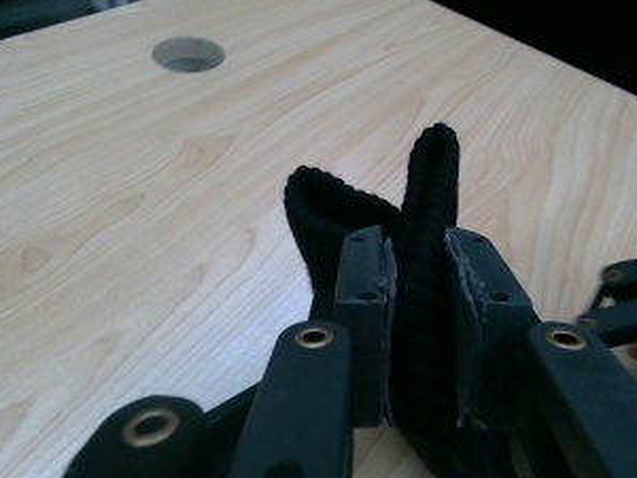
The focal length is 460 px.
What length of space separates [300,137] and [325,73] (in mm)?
80

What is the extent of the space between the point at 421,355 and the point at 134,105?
27.8 centimetres

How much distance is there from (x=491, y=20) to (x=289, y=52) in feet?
0.876

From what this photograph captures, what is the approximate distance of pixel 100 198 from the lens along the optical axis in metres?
0.251

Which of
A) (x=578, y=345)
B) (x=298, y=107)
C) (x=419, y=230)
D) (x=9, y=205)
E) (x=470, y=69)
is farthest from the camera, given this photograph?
(x=470, y=69)

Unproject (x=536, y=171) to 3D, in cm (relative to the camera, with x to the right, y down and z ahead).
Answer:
(14.8, -4.6, 30.0)

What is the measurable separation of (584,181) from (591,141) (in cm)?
5.3

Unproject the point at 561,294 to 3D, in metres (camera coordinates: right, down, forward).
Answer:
(0.131, 0.030, 0.235)

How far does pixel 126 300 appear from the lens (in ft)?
0.701

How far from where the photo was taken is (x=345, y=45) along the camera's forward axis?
1.247 feet

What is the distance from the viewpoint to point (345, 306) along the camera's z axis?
0.075 m

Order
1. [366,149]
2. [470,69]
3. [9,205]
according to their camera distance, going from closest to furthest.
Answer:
[9,205], [366,149], [470,69]

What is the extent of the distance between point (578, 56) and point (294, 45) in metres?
0.317

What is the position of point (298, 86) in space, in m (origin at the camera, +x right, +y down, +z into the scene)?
(-0.014, -0.110, 0.335)

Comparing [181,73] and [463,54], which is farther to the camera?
[463,54]

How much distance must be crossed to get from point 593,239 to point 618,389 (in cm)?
24.7

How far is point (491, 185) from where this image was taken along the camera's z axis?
285 millimetres

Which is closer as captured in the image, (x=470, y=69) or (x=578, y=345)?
(x=578, y=345)

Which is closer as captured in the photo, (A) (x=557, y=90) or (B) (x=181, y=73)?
(B) (x=181, y=73)

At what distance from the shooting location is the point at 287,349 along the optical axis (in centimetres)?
6.8

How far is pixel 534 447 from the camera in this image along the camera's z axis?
2.43 inches

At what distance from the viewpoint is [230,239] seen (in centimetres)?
24.1

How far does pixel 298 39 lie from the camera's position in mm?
379
